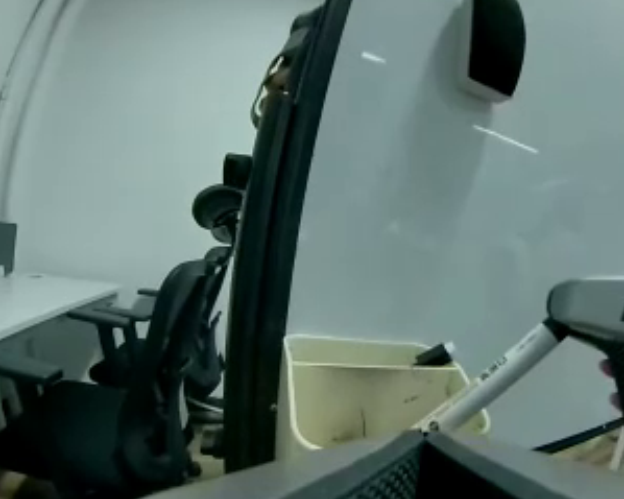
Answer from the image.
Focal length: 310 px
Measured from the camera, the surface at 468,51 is 22.2 cm away.
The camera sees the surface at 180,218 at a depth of 188.2 cm.
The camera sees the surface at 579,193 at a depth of 27.1 cm.
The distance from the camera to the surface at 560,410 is 27.4 cm.
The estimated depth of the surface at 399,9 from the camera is 23.6 cm.
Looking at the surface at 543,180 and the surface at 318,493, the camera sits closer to the surface at 318,493.
